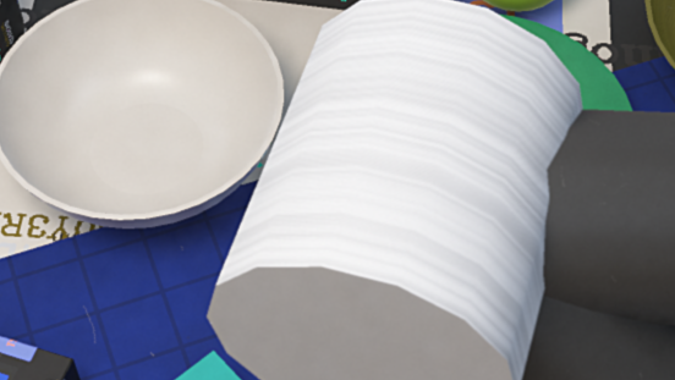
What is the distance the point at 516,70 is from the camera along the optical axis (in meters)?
0.424

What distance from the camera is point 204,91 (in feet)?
2.711

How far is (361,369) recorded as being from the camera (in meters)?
0.422

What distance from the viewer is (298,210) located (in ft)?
1.299

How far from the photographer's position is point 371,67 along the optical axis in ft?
1.382

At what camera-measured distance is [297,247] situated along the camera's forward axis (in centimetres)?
38.7

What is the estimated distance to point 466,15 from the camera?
428 mm

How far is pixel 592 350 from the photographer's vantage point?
0.443m

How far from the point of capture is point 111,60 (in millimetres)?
829
